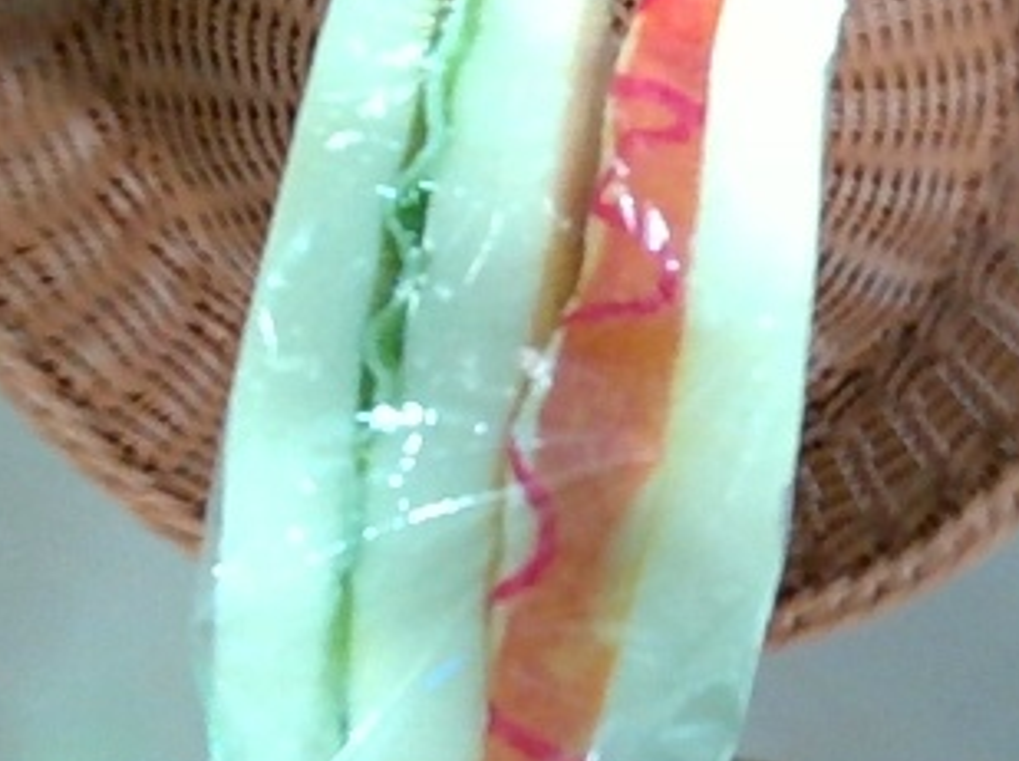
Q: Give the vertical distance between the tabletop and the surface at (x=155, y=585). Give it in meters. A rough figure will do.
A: 0.00
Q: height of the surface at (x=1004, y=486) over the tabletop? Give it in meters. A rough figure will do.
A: 0.06
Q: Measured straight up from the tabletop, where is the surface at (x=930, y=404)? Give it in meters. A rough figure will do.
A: 0.03
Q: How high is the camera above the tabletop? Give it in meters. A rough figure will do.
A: 0.30
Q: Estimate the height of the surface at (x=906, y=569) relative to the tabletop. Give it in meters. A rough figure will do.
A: 0.06
